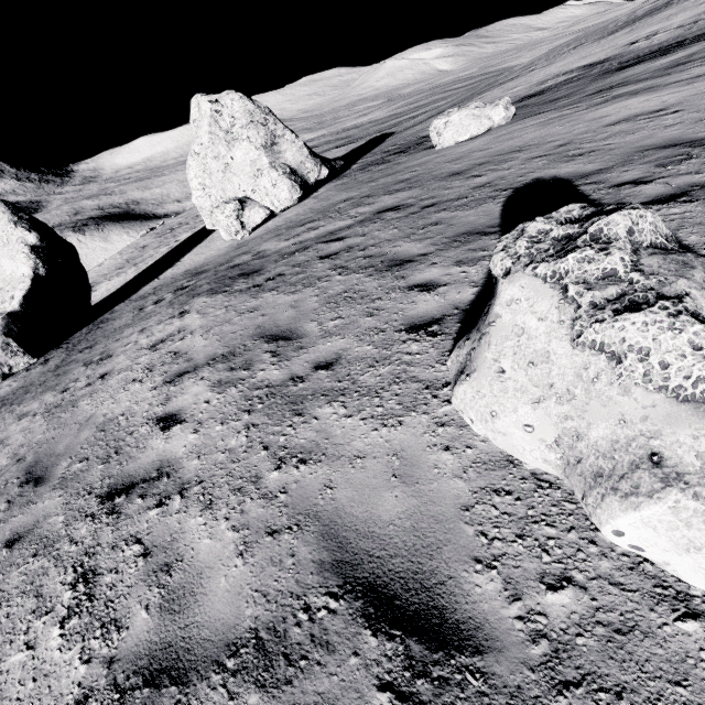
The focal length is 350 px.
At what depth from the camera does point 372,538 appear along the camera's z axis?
2.62 m

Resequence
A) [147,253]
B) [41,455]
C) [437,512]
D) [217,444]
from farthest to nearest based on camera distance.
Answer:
[147,253] → [41,455] → [217,444] → [437,512]

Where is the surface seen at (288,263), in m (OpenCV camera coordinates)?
(-1.55, -2.13, 8.45)

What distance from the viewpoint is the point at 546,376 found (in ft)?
8.25

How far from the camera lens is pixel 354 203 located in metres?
11.8

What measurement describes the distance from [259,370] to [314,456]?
1977mm

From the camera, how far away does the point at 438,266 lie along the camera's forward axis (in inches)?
226

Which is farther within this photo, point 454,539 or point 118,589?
point 118,589

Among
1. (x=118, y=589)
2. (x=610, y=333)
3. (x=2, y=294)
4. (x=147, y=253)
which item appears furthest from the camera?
(x=147, y=253)

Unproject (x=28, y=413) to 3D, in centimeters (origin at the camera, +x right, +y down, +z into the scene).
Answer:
(-737, 139, 801)

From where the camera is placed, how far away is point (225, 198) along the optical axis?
16.8 meters

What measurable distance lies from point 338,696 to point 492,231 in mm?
6305

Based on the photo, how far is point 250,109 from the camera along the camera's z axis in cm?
1627

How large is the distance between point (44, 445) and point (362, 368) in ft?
19.2

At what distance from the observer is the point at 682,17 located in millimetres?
19047

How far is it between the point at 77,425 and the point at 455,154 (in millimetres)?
13485

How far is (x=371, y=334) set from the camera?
15.6 ft

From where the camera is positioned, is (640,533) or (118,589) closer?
(640,533)

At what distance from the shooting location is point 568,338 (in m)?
2.40

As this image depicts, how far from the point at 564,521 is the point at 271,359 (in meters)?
3.92

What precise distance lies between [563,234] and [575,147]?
7.85m

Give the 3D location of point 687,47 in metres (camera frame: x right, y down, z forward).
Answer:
(12.73, -11.56, 13.38)

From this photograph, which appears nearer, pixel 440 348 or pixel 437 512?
pixel 437 512
